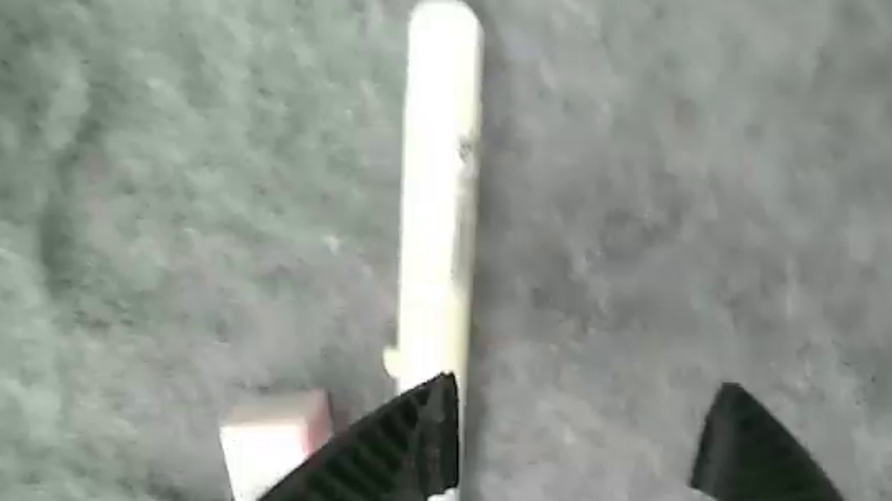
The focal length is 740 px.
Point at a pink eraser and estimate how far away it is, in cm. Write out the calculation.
Location: (272, 444)
Edges: (226, 468), (322, 389)
Span in pixels = sqrt((322 - 226)^2 + (468 - 389)^2) = 124 px
Physical span ≈ 2.2 cm
Distance from the camera = focal length * physical span / span in pixels = 740 * 2.2 / 124 = 13.1 cm
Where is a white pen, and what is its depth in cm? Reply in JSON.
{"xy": [442, 168], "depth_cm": 12.8}
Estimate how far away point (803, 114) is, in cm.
13.4
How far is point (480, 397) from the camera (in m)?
0.147
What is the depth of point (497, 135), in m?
0.133
